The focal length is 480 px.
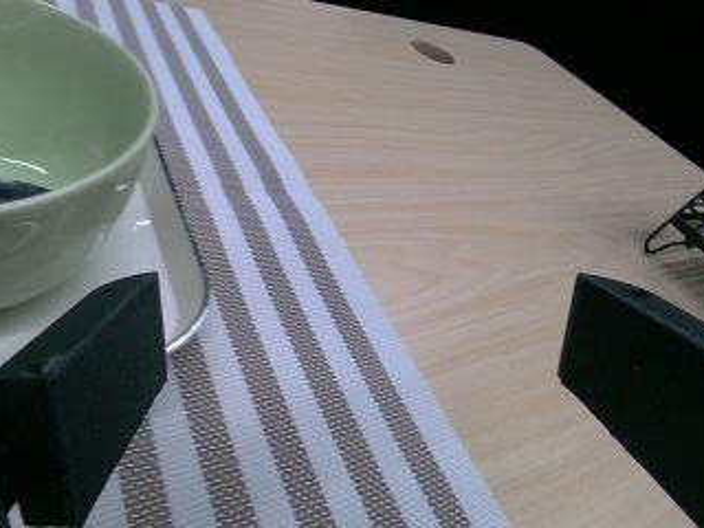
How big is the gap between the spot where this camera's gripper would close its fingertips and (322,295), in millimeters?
97

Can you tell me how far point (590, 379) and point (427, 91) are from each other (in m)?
0.37

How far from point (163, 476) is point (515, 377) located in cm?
15.3

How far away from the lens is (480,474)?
0.582 ft

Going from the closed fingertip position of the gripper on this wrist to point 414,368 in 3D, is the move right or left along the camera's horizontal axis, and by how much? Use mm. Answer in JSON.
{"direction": "right", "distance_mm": 24}

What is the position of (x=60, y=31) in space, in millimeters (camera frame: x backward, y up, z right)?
(-163, 83, -104)

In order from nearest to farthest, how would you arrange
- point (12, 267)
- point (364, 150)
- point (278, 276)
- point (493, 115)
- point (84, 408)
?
1. point (84, 408)
2. point (12, 267)
3. point (278, 276)
4. point (364, 150)
5. point (493, 115)

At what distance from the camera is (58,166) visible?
0.593 ft

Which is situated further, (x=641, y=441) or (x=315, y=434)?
(x=315, y=434)

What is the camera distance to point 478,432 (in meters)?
0.19

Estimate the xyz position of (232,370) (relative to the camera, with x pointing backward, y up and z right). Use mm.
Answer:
(-168, -38, -43)

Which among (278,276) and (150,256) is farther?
(278,276)

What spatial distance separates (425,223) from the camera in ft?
0.91

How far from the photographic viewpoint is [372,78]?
15.74 inches

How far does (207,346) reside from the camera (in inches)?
6.72

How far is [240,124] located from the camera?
28.0cm

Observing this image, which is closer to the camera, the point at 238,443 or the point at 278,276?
the point at 238,443

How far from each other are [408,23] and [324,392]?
498 millimetres

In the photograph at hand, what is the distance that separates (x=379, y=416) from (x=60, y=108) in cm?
16.7

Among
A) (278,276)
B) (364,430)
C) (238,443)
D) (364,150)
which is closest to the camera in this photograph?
(238,443)

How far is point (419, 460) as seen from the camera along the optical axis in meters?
0.17

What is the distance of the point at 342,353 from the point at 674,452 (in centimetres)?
12.7

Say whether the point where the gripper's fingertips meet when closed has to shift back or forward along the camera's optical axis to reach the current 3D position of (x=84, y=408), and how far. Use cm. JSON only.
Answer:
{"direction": "back", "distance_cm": 5.1}

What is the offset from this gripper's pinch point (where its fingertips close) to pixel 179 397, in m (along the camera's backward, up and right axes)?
(-0.040, -0.036, -0.059)

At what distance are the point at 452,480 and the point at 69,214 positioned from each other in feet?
0.49

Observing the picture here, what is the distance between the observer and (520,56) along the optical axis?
617 millimetres

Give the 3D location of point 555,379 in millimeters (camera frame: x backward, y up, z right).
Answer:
(-226, -53, 94)
